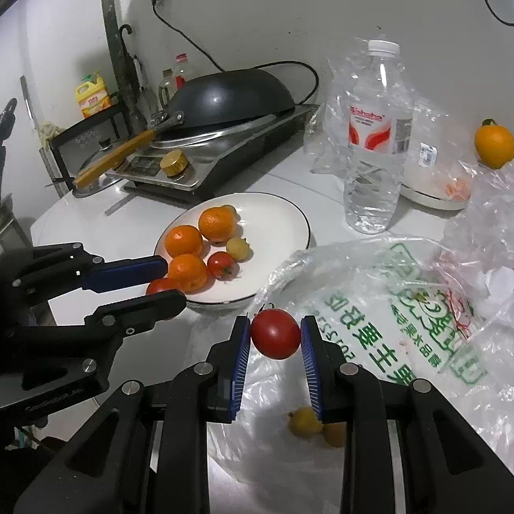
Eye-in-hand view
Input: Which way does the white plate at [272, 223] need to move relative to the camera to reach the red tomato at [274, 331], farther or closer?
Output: Closer
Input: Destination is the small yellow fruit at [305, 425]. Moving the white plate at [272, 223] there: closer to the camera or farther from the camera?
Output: Closer
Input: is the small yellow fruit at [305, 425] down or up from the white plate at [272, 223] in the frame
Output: Down
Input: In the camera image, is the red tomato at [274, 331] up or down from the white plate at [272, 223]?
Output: Down
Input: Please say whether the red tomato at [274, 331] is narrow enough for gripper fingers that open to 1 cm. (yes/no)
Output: No
